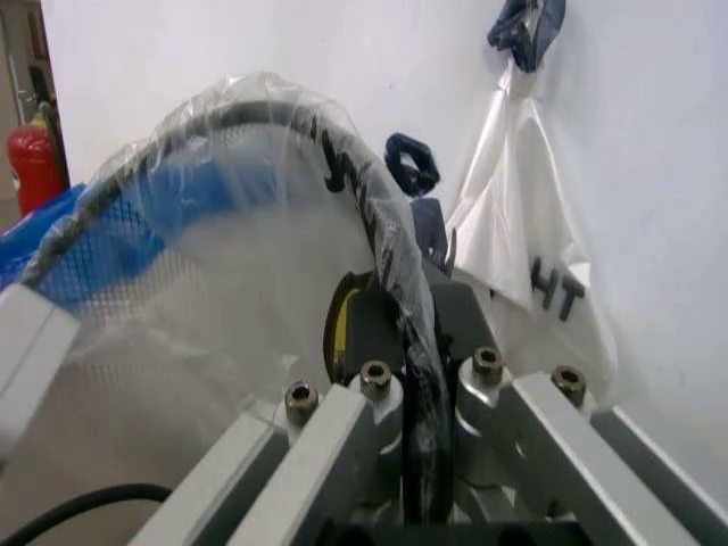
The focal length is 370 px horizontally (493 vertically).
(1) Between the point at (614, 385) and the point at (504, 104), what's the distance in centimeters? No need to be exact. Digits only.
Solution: 23
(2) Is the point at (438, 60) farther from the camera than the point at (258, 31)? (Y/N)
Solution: N
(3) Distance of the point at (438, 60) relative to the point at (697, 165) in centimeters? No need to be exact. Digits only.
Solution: 23
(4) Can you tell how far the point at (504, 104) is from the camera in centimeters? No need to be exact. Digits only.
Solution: 33
